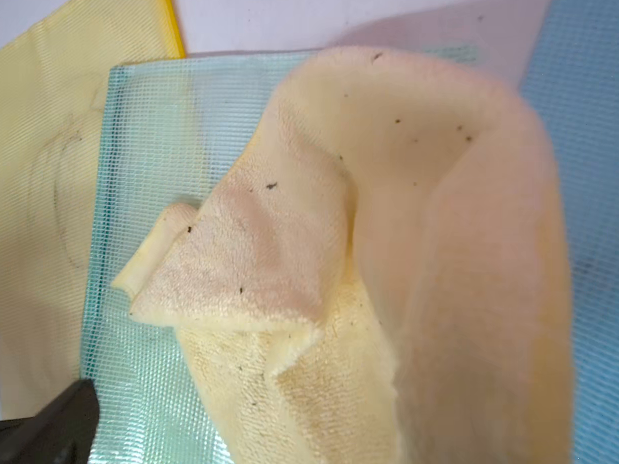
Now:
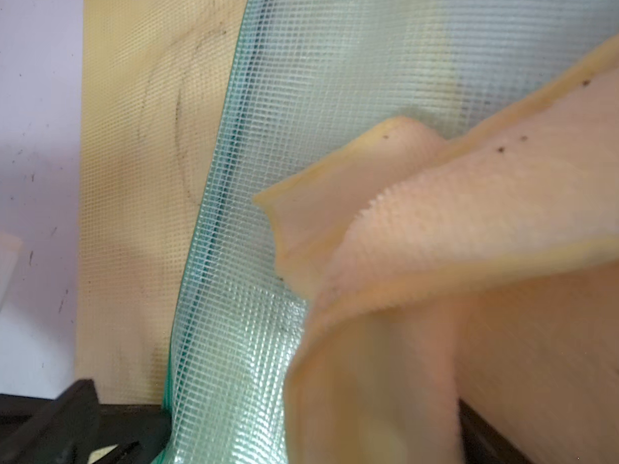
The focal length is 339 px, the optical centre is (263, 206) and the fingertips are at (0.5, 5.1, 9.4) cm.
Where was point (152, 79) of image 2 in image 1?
[34, 173]
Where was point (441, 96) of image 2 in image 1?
[205, 188]
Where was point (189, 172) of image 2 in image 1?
[68, 244]
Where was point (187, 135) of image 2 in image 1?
[64, 215]
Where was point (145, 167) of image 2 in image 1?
[36, 241]
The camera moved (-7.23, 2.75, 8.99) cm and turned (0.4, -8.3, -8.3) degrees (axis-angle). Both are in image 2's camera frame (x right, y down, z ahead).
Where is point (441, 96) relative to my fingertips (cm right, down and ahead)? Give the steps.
In image 1: (205, 188)
Lens distortion: small
With the camera's turn undone = (205, 188) rotated by (-0.4, 8.3, 8.3) degrees = (257, 186)
Parallax in x = 257 − 441 = -184 px
Pixels from centre = 257 − 263 = -6 px
Depth = (focal length × move right − pixels from centre × move ahead) / parallax = (339 × (-7.23) − (-6) × 8.99) / (-184) = (-2450.97 − (-53.94)) / (-184) = -2397.03 / (-184) = 13.0 cm
Right of the camera ≈ 6.8 cm
Down from the camera ≈ -3.9 cm
Offset = (right, down, depth) − fingertips = (6.8, -3.9, 13.0) − (0.5, 5.1, 9.4) = (6.3, -9.0, 3.6) cm
Between the fingers? no
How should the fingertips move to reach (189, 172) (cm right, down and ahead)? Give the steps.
In image 1: (68, 244)
Lens distortion: small
With the camera's turn undone = (68, 244) rotated by (-0.4, 8.3, 8.3) degrees = (125, 220)
Parallax in x = 125 − 189 = -64 px
Pixels from centre = 125 − 263 = -138 px
Depth = (focal length × move right − pixels from centre × move ahead) / parallax = (339 × (-7.23) − (-138) × 8.99) / (-64) = (-2450.97 − (-1240.62)) / (-64) = -1210.35 / (-64) = 18.9 cm
Right of the camera ≈ -4.2 cm
Down from the camera ≈ -1.7 cm
Offset = (right, down, depth) − fingertips = (-4.2, -1.7, 18.9) − (0.5, 5.1, 9.4) = (-4.7, -6.8, 9.5) cm
Between the fingers? no
